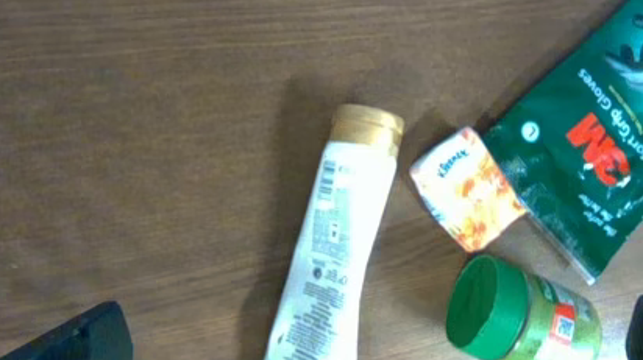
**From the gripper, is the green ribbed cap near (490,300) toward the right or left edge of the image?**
right

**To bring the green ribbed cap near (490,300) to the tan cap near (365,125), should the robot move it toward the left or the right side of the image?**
left

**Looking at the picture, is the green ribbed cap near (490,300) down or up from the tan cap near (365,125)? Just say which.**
down

